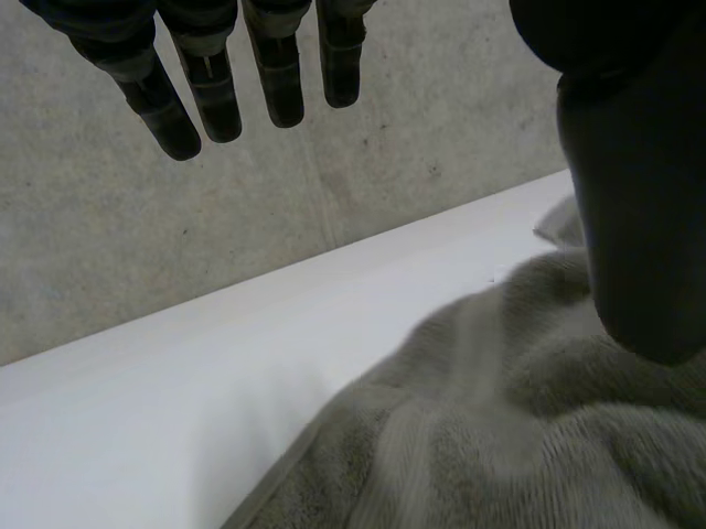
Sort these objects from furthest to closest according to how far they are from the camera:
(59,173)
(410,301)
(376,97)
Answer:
1. (376,97)
2. (59,173)
3. (410,301)

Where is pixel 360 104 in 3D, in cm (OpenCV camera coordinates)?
(1.0, -25.7, 67.6)

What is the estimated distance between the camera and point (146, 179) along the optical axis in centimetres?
59.6

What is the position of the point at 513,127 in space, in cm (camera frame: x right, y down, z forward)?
(29.0, -25.7, 78.4)

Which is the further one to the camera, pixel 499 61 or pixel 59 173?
pixel 499 61

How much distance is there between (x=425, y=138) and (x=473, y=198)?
14.7cm

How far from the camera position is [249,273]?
67.5 centimetres

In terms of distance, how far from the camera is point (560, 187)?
2.365 feet

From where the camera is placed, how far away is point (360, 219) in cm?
72.0

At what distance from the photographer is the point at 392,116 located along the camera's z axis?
0.700 meters

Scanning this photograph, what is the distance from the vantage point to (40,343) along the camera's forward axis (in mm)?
593

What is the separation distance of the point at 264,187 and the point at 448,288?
34.6 centimetres

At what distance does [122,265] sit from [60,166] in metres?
0.148

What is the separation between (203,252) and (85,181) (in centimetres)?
17.8

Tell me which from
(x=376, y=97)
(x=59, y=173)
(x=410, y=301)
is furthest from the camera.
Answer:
(x=376, y=97)

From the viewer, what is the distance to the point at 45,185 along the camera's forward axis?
1.827 feet

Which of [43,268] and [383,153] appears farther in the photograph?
[383,153]

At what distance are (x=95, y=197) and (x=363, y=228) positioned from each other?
394 millimetres

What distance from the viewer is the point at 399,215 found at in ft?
2.440

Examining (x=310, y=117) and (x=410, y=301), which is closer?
(x=410, y=301)

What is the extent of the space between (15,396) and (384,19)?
0.702m

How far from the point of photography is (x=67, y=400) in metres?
0.442

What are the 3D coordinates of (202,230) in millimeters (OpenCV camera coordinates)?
(-223, -55, 637)
